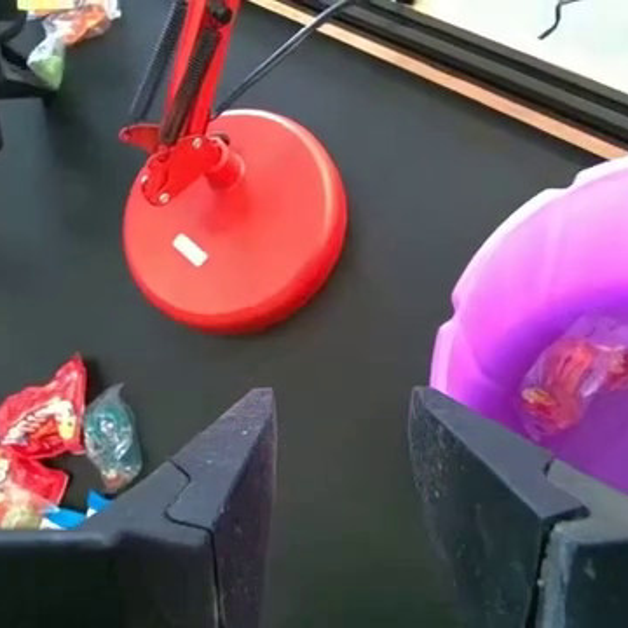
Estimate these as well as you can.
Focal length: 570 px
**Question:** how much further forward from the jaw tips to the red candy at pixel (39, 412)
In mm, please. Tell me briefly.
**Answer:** About 226 mm along the axis.

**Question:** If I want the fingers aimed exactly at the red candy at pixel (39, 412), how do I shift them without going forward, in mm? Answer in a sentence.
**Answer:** You'd go 179 mm left and 132 mm down.

